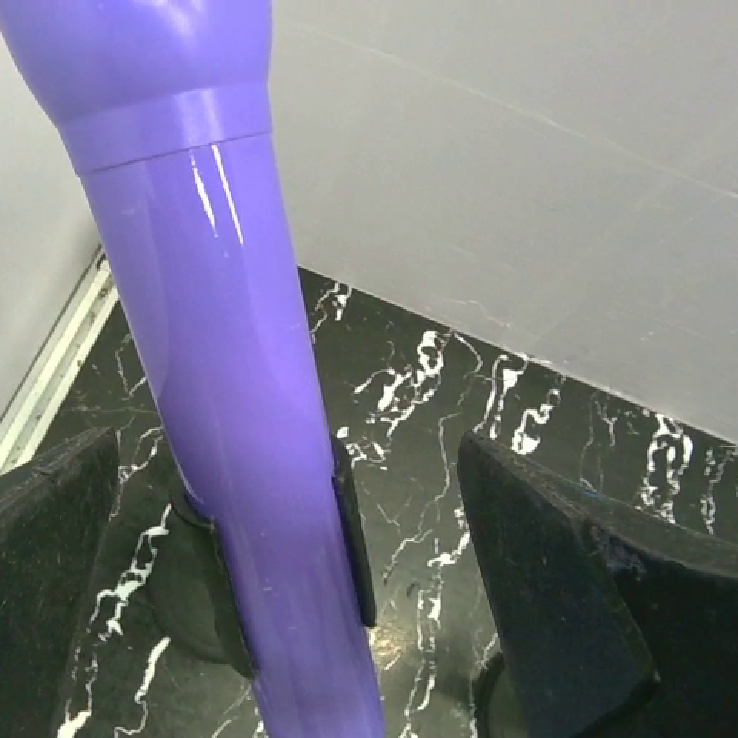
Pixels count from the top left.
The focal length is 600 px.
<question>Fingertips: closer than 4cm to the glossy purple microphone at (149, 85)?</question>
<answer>no</answer>
